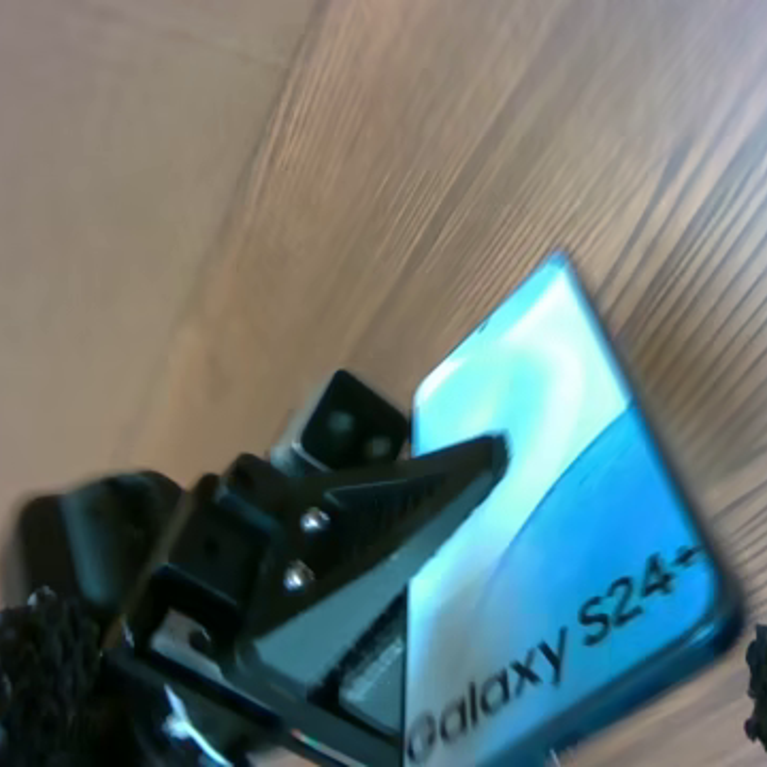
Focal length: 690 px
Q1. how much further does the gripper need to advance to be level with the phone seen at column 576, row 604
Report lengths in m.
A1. It's 0.032 m.

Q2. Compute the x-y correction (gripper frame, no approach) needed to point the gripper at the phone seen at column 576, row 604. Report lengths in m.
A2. Move 0.027 m to the right and 0.023 m down.

